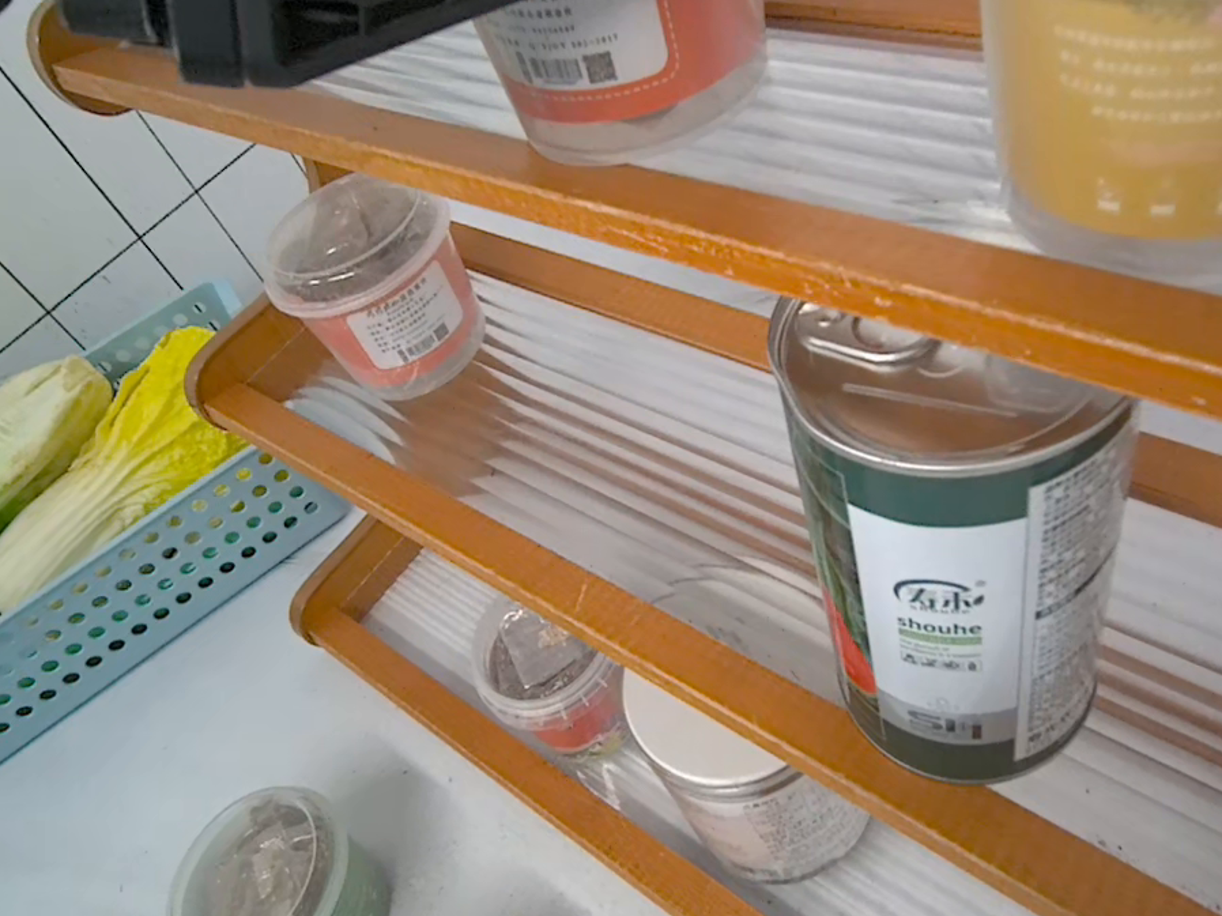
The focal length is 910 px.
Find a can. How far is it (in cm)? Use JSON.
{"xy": [965, 460], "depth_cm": 16.9}
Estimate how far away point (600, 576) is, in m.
0.326
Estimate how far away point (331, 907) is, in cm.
39.5
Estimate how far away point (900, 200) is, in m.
0.184
